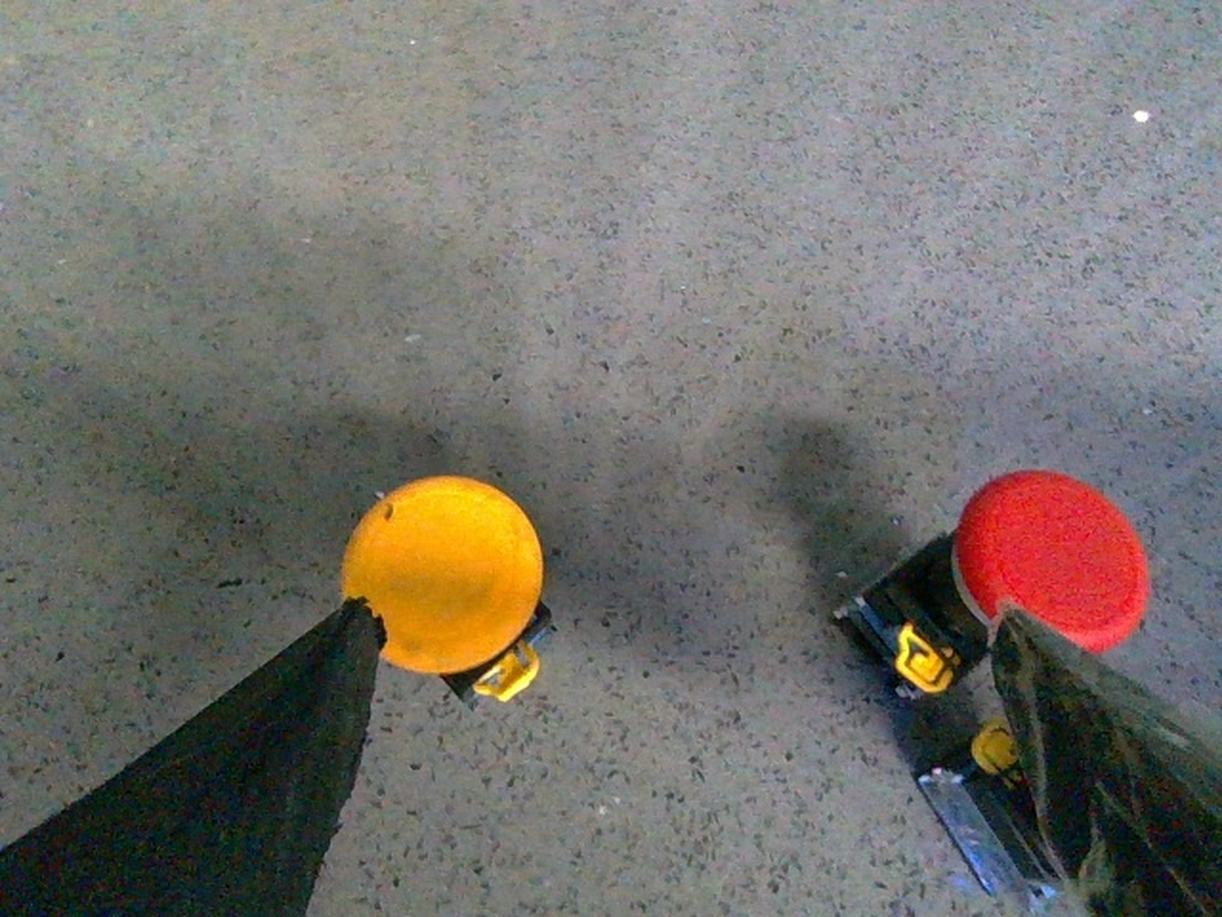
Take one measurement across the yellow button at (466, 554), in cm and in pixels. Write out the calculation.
Real size ≈ 3.6 cm
Opposite edges: (412, 672), (497, 490)
Size in the image = sqrt((497 - 412)^2 + (672 - 490)^2) = 201 px
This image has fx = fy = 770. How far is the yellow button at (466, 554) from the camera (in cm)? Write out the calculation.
Distance from the camera = focal length * real size / size in the image = 770 * 3.6 / 201 = 13.8 cm
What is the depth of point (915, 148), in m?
0.299
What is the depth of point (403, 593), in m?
0.135
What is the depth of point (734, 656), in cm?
20.7
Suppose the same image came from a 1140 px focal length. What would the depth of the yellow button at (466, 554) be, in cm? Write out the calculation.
Distance from the camera = focal length * real size / size in the image = 1140 * 3.6 / 201 = 20.4 cm
